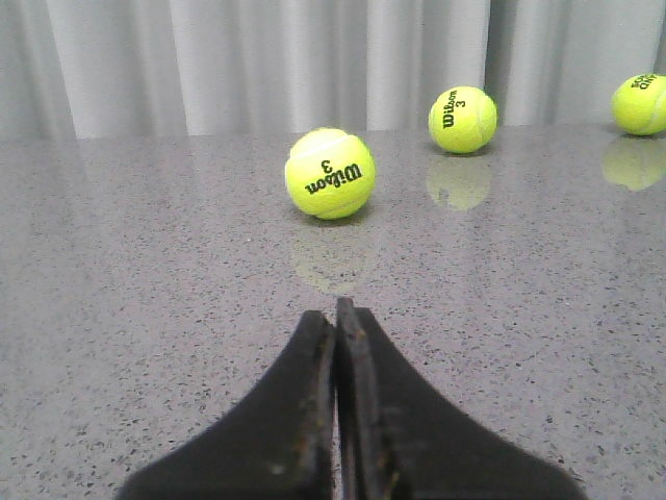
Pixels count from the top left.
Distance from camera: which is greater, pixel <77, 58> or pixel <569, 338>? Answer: Pixel <77, 58>
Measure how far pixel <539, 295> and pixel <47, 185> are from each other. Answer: Around 45.4 centimetres
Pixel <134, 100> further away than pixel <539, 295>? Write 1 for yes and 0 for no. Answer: 1
